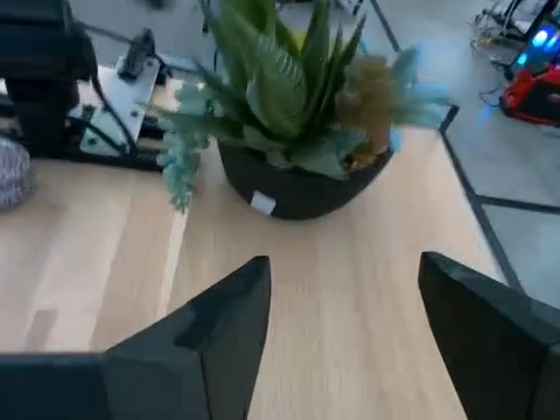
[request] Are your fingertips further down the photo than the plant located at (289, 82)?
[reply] yes
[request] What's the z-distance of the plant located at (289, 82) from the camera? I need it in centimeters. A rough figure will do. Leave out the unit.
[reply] 17
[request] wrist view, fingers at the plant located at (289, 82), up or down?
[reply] up
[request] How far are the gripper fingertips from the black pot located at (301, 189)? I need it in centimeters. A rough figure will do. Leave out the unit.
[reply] 10
